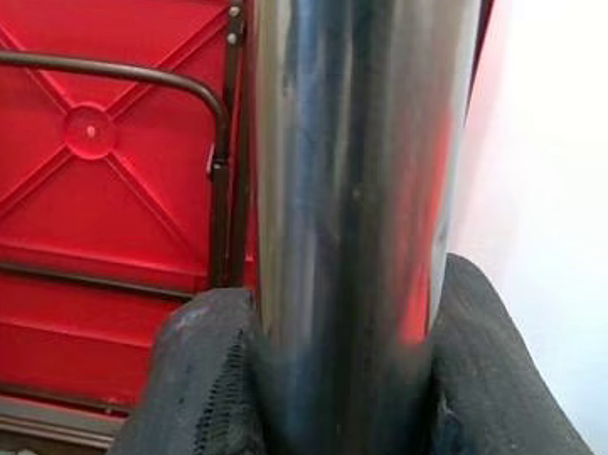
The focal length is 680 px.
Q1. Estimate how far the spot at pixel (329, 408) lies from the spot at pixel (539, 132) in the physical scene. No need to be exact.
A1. 34 inches or so.

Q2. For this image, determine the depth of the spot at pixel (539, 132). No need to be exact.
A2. Looks like 34 inches.

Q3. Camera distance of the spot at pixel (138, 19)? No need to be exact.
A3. Roughly 30 inches from the viewpoint.

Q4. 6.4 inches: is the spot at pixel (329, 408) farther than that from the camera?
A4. No.

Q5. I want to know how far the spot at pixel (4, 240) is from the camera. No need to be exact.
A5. Approximately 36 inches.

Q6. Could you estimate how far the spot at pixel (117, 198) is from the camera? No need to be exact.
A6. Roughly 34 inches.

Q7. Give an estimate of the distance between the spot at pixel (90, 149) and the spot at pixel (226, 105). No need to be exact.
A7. 8 inches

